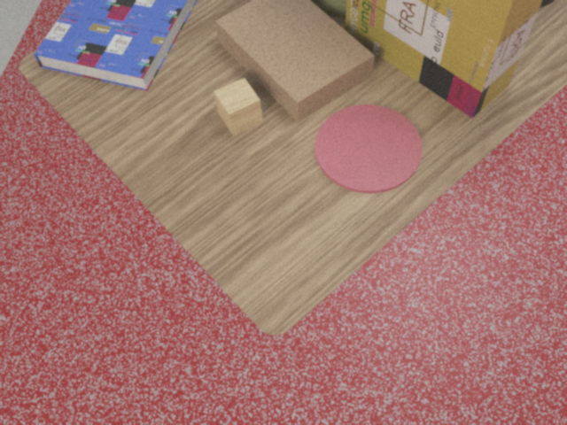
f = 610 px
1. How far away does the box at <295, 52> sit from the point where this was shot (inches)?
23.1
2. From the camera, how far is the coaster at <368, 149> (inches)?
22.0
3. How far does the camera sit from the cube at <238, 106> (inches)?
21.8
